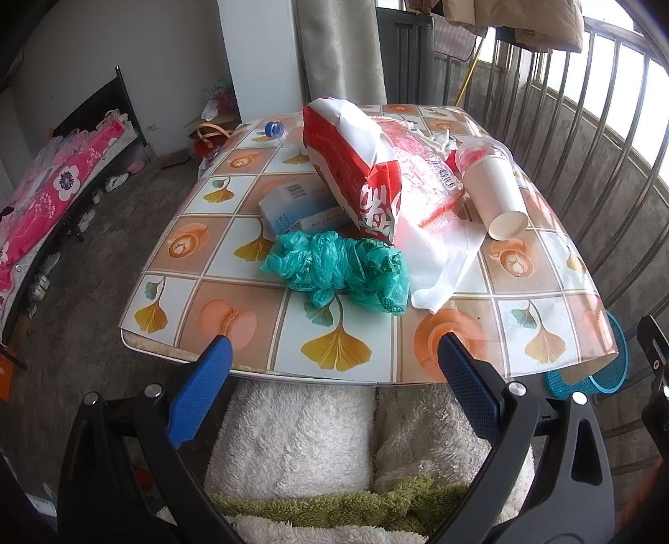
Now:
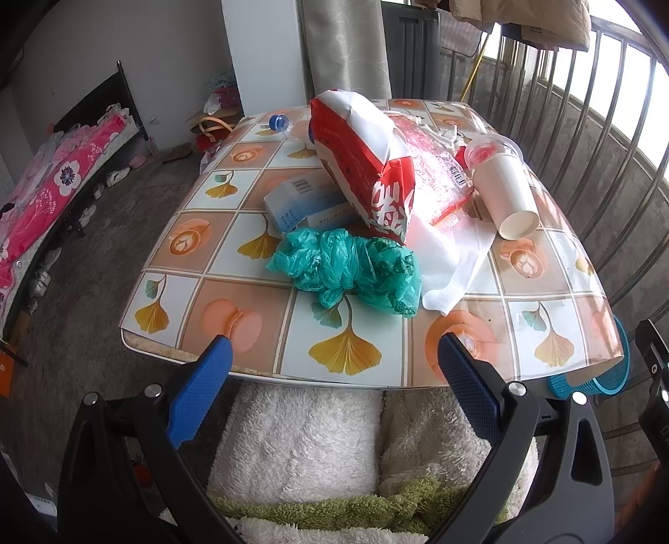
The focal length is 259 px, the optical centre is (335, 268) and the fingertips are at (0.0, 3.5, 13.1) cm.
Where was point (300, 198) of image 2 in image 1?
[294, 202]
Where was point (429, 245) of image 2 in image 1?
[417, 245]
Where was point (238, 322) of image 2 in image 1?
[233, 321]
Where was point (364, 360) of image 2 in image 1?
[354, 357]
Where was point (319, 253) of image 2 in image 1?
[310, 254]
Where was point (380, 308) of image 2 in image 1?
[370, 306]
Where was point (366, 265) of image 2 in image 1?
[355, 265]
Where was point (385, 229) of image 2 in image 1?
[373, 231]
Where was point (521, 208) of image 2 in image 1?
[509, 208]
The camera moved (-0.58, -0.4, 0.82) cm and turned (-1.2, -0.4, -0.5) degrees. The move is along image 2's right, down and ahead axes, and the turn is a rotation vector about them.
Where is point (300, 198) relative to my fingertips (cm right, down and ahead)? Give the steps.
Same point in image 1: (294, 202)
Lens distortion: small
Corrected for the turn = (294, 202) rotated by (1.2, 0.4, 0.5) degrees = (296, 196)
Disparity in x = 296 - 300 = -4 px, too small to triangulate
Estimated depth ≈ 25.0 cm
Right of the camera ≈ -3.5 cm
Down from the camera ≈ -7.0 cm
From the fingertips = (right, down, depth) - fingertips = (-3.5, -7.0, 25.0) - (0.0, 3.5, 13.1) = (-3.5, -10.5, 11.9) cm
Between the fingers? no
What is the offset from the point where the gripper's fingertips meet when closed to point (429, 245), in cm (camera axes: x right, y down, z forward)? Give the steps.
Same point in image 1: (417, 245)
Lens distortion: too large to triangulate
Estimated depth ≈ 20.1 cm
Right of the camera ≈ 7.6 cm
Down from the camera ≈ -1.9 cm
From the fingertips = (right, down, depth) - fingertips = (7.6, -1.9, 20.1) - (0.0, 3.5, 13.1) = (7.6, -5.4, 7.0) cm
Between the fingers? no
